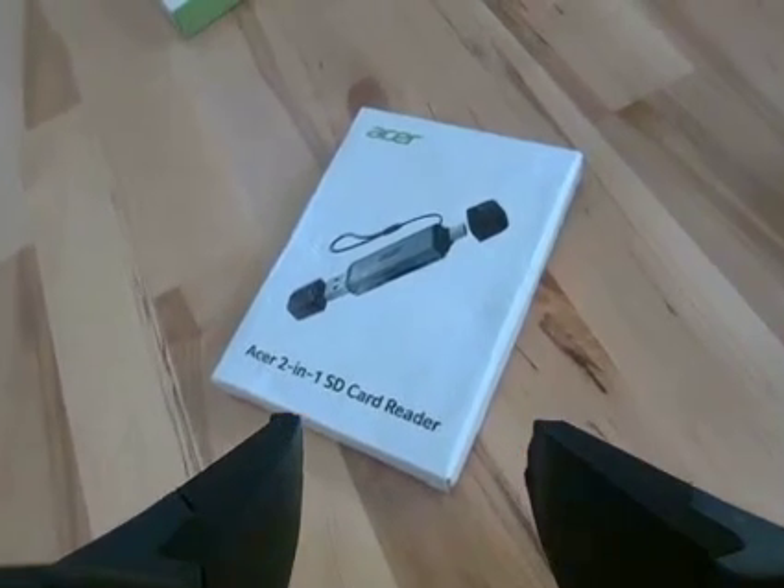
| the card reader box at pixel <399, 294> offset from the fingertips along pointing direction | 8.7 centimetres |
